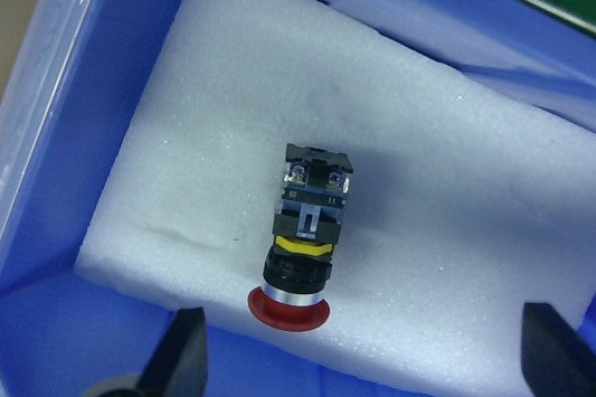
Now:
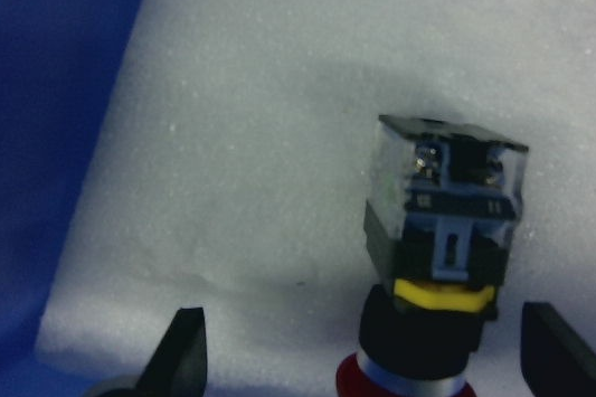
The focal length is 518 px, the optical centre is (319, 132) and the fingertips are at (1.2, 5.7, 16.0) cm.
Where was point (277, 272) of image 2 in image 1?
[222, 232]
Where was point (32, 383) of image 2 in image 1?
[72, 284]
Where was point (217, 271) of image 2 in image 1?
[186, 228]
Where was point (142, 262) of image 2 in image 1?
[142, 218]
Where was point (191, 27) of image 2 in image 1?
[180, 84]
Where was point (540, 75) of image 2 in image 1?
[390, 125]
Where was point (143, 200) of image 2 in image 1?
[145, 183]
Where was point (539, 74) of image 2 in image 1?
[390, 125]
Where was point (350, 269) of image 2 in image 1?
[267, 233]
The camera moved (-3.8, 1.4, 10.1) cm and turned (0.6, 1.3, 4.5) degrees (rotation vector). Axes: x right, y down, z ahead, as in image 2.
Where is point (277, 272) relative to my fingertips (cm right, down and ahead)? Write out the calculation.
In image 1: (222, 232)
Lens distortion: small
With the camera's turn undone = (222, 232) rotated by (-0.6, -1.3, -4.5) degrees = (218, 246)
Disparity in x = 218 - 277 = -59 px
Pixels from centre = 218 - 319 = -101 px
Depth = (focal length * move right - pixels from centre * move ahead) / disparity = (518 * (-3.8) - (-101) * 10.1) / (-59) = (-1968.4 - (-1020.1)) / (-59) = -948.3 / (-59) = 16.1 cm
Right of the camera = (x - centre x) * depth / focal length = (277 - 319) * 16.1 / 518 = -1.3 cm
Down from the camera = (y - centre y) * depth / focal length = (272 - 132) * 16.1 / 518 = 4.4 cm
From the fingertips = (right, down, depth) - fingertips = (-1.3, 4.4, 16.1) - (1.2, 5.7, 16.0) = (-2.5, -1.3, 0.1) cm
Is that point where the fingertips would close? maybe
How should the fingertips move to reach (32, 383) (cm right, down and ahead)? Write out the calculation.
In image 1: (72, 284)
Lens distortion: small
With the camera's turn undone = (72, 284) rotated by (-0.6, -1.3, -4.5) degrees = (70, 311)
Disparity in y = 311 - 383 = -72 px
Pixels from centre = 311 - 132 = 179 px
Depth = (focal length * move down - pixels from centre * move ahead) / disparity = (518 * 1.4 - 179 * 10.1) / (-72) = (725.2 - 1807.9) / (-72) = -1082.7 / (-72) = 15.0 cm
Right of the camera = (x - centre x) * depth / focal length = (32 - 319) * 15.0 / 518 = -8.3 cm
Down from the camera = (y - centre y) * depth / focal length = (383 - 132) * 15.0 / 518 = 7.3 cm
From the fingertips = (right, down, depth) - fingertips = (-8.3, 7.3, 15.0) - (1.2, 5.7, 16.0) = (-9.5, 1.6, -1.0) cm
Is that point where the fingertips would close? no
